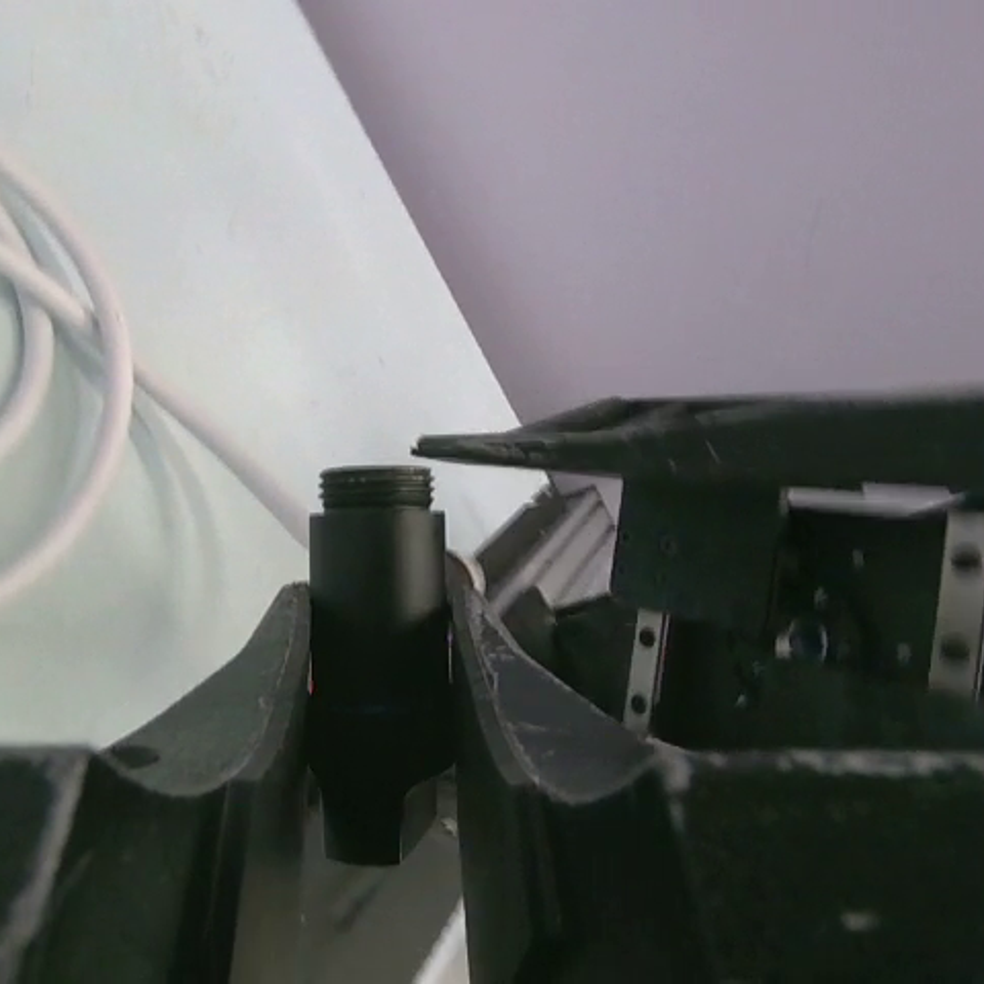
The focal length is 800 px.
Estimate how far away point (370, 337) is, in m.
0.659
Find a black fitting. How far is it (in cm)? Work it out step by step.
Location: (380, 636)
Opposite edges: (379, 468), (379, 864)
Span in pixels = 864 - 468 = 396 px
Actual span ≈ 6.4 cm
Depth = focal length * actual span / span in pixels = 800 * 6.4 / 396 = 12.9 cm
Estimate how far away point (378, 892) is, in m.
0.458
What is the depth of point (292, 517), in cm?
51.2
